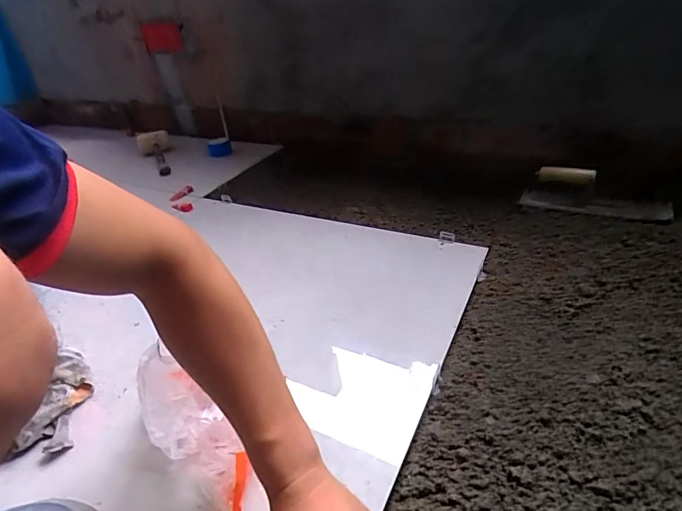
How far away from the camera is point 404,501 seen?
43.9cm

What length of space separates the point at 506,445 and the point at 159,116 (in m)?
1.505

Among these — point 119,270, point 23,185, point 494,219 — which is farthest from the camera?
point 494,219

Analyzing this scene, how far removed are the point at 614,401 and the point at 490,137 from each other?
865 millimetres

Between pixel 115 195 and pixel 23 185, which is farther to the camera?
pixel 115 195

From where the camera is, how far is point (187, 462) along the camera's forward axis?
474mm

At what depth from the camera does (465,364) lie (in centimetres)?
57.6

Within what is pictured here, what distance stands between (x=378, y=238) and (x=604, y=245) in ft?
1.390

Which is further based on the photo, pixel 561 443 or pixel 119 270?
pixel 561 443

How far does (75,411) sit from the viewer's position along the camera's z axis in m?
0.556

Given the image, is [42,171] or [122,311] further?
[122,311]

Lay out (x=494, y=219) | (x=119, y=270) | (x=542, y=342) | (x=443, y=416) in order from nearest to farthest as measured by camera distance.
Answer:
(x=119, y=270) → (x=443, y=416) → (x=542, y=342) → (x=494, y=219)

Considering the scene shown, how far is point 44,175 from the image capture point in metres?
0.245

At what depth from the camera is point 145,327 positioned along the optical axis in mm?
687

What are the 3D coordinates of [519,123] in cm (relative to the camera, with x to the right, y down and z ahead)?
(50.5, -37.1, 117.3)

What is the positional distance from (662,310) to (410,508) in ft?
1.593

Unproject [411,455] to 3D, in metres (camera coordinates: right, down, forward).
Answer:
(0.082, 0.233, 0.485)

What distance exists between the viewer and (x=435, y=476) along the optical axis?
0.455 metres

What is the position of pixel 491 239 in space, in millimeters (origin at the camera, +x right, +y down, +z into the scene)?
(299, -32, 827)

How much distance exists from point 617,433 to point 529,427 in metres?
0.093

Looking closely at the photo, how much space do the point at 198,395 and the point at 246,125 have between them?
102.8cm

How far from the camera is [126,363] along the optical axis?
62.9 centimetres

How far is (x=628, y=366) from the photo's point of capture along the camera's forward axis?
54.5cm
